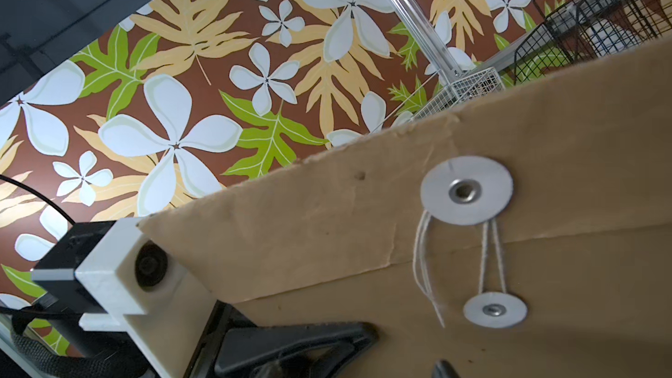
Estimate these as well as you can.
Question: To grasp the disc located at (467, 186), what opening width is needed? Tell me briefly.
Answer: The width of the disc located at (467, 186) is 0.025 m.

